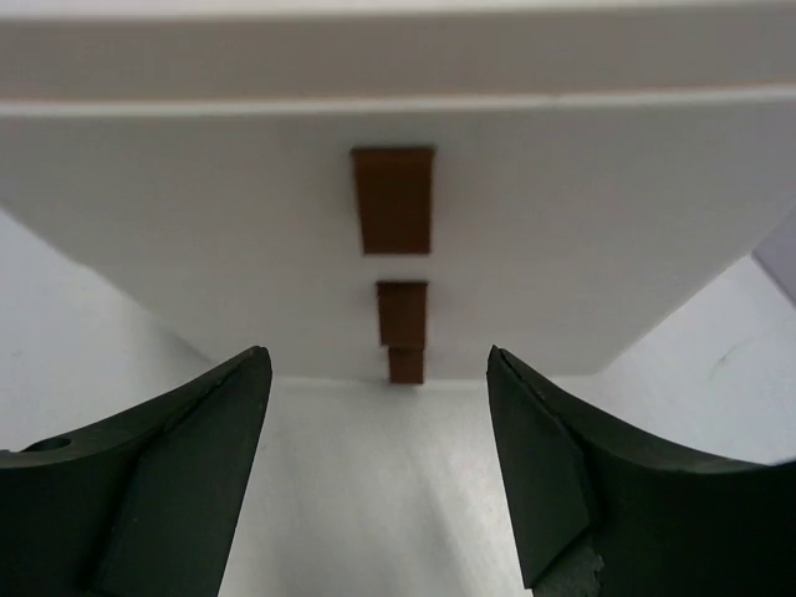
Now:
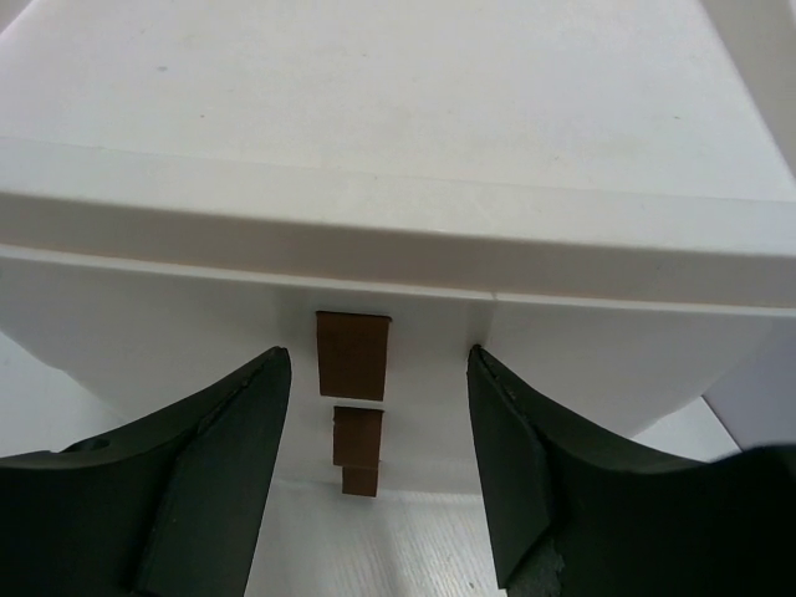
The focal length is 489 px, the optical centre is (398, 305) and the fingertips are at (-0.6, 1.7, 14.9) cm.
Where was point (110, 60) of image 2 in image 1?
out of view
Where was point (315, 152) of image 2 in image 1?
out of view
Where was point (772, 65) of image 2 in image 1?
out of view
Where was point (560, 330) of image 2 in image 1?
[629, 135]
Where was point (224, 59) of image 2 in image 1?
out of view
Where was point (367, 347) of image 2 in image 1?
[411, 194]
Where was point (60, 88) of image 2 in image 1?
out of view
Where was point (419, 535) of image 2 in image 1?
[469, 437]
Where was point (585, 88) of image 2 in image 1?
out of view
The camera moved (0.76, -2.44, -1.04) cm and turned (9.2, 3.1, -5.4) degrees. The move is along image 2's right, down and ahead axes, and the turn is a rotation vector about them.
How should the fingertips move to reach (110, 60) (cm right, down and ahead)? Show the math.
Match in image 1: out of view, so can't triangulate
Estimated depth ≈ 14.6 cm
Right of the camera ≈ -8.7 cm
Down from the camera ≈ -7.5 cm
From the fingertips = (right, down, depth) - fingertips = (-8.7, -7.5, 14.6) - (-0.6, 1.7, 14.9) = (-8.1, -9.2, -0.3) cm
Is that point where the fingertips would close? no
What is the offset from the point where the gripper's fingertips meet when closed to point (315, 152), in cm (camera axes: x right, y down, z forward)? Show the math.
Match in image 1: out of view, so can't triangulate
Estimated depth ≈ 13.0 cm
Right of the camera = (x - centre x) * depth / focal length = (315 - 398) * 13.0 / 489 = -2.2 cm
Down from the camera = (y - centre y) * depth / focal length = (152 - 305) * 13.0 / 489 = -4.1 cm
From the fingertips = (right, down, depth) - fingertips = (-2.2, -4.1, 13.0) - (-0.6, 1.7, 14.9) = (-1.6, -5.8, -1.9) cm
Is that point where the fingertips would close? no
